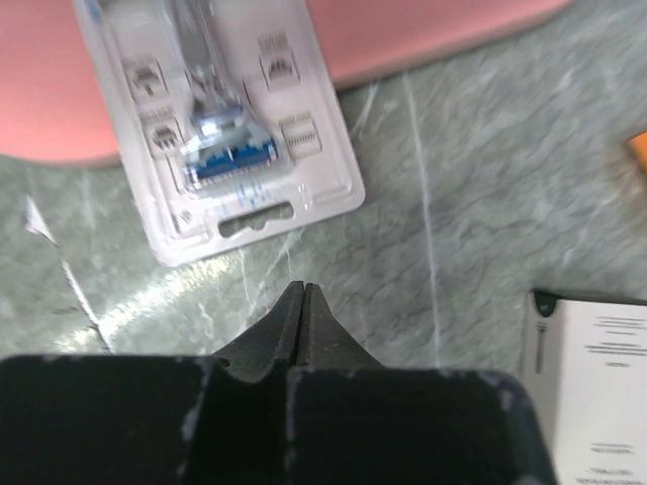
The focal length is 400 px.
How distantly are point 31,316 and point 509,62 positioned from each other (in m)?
0.302

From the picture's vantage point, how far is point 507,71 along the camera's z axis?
228mm

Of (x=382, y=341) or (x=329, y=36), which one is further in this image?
(x=382, y=341)

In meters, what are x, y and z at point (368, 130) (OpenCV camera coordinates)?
(0.026, -0.064, 0.222)

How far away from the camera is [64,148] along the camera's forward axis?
0.184 meters

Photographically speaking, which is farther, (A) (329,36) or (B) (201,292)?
(B) (201,292)

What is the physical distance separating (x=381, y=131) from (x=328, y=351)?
16.7cm

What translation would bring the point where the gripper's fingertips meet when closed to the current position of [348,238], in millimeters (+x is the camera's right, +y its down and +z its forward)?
(20, -21, 72)

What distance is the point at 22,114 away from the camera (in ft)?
0.598

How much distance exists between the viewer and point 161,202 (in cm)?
18.8

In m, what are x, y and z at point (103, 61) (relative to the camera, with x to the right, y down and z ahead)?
(-0.101, -0.085, 0.180)

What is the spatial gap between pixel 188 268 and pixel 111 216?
0.050 metres

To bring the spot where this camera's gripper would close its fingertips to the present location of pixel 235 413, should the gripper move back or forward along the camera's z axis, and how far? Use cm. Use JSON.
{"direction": "back", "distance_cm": 10.4}

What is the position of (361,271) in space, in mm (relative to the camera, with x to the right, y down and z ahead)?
(22, 15, 221)

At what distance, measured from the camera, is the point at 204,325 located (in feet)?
0.706

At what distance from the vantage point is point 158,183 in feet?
0.609

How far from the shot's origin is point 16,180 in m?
0.209

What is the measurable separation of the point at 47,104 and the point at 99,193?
0.159 ft

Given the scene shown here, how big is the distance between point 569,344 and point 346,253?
12.1cm

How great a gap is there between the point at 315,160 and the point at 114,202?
4.39 inches

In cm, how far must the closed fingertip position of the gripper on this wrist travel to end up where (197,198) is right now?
8.0

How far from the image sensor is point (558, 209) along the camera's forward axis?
0.229m

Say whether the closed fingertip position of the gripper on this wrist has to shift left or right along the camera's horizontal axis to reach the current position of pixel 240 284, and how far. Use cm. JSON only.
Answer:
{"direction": "left", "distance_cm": 3.9}

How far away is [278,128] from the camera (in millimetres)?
191

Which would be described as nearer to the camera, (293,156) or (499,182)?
(293,156)
